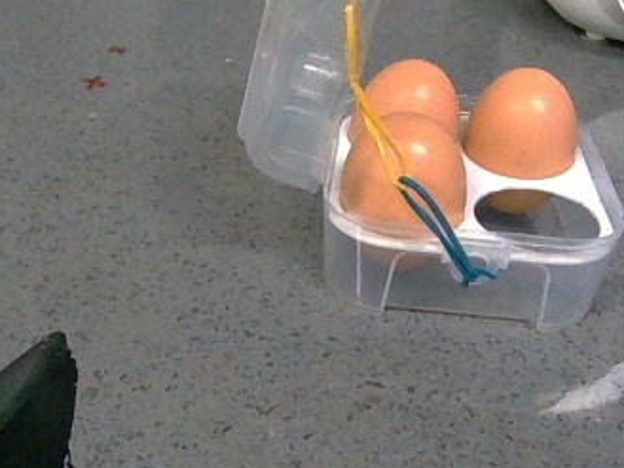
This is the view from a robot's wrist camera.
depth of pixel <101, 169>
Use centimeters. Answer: 33.1
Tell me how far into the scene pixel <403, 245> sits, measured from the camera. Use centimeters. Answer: 24.0
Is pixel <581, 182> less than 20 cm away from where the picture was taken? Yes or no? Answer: No
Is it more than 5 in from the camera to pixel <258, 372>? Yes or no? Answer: Yes
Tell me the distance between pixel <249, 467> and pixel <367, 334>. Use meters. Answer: 0.064
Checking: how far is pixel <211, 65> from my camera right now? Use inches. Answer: 16.9
